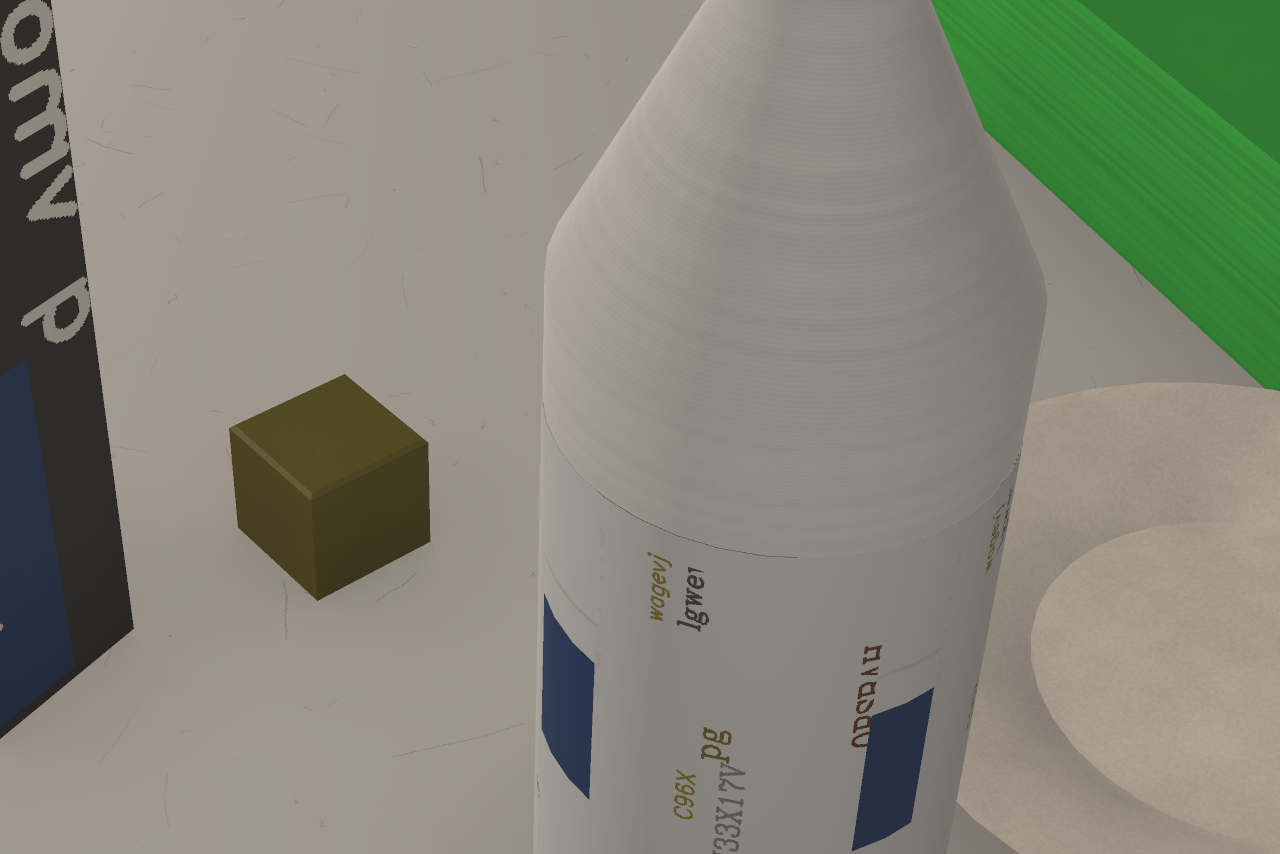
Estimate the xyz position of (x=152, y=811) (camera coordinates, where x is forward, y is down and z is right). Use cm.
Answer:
(42.6, 7.0, -8.8)

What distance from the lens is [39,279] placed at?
15.64 inches

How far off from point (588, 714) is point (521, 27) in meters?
0.351

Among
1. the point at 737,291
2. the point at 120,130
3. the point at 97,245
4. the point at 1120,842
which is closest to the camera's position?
the point at 737,291

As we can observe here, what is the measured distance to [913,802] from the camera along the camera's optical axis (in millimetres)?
342

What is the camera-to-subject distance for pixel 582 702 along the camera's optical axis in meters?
0.336

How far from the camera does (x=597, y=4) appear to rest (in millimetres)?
663

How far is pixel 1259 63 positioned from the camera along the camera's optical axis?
2.119 ft

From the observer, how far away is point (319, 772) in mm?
435

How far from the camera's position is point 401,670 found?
457 millimetres

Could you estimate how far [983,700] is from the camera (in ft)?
1.450

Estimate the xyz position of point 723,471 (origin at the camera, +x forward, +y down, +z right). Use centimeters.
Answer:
(29.4, 0.6, 1.0)

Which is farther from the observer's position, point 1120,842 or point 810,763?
point 1120,842

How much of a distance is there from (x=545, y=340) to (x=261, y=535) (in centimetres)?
17.8

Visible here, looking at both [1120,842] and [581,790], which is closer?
[581,790]

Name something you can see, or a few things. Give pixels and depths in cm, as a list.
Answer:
- cube (331, 485): 45.5 cm

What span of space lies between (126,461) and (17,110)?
0.452ft

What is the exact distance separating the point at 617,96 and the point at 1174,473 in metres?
0.199
